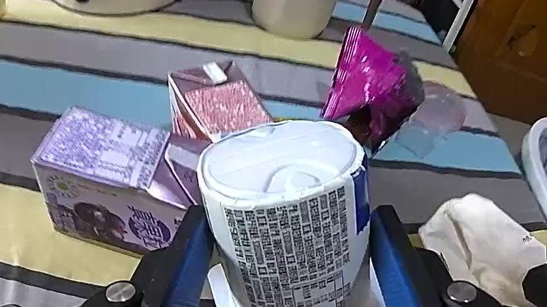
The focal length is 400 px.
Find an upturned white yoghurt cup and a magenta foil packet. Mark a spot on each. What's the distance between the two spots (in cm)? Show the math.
Upturned white yoghurt cup: pixel (291, 214), depth: about 9.2 cm
Magenta foil packet: pixel (369, 77), depth: about 24.9 cm
Gap in the image plane: about 6.6 cm
Depth gap = 24.9 - 9.2 = 15.7 cm
Total distance = sqrt(gap in the image plane^2 + depth gap^2) = sqrt(6.6^2 + 15.7^2) = 17.0 cm
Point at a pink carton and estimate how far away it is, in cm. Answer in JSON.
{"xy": [218, 102], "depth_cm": 18.5}
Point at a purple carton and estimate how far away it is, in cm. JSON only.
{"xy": [109, 183], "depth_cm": 13.5}
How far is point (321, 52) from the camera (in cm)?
35.5
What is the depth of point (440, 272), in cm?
8.4
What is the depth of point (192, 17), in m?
0.345
